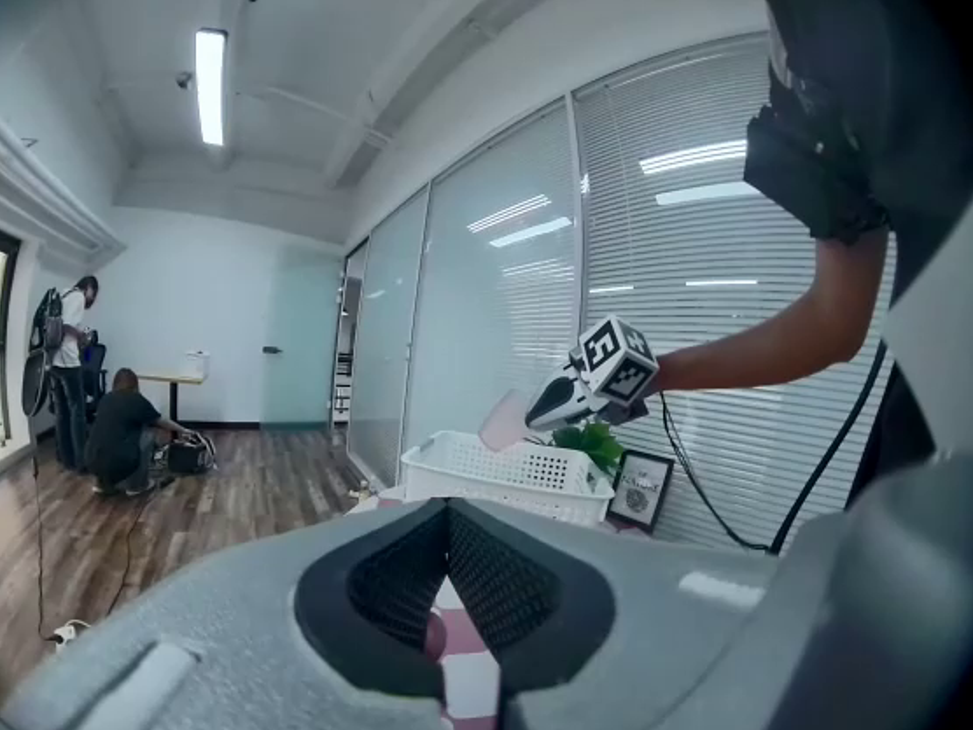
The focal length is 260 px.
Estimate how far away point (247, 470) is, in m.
1.90
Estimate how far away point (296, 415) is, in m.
3.12
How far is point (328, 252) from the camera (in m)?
3.15
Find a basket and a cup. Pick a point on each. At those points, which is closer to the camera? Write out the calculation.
Basket: pixel (510, 466), depth ≈ 61.0 cm
Cup: pixel (506, 422), depth ≈ 41.9 cm
Depths: 41.9 < 61.0
Closer to the camera: cup
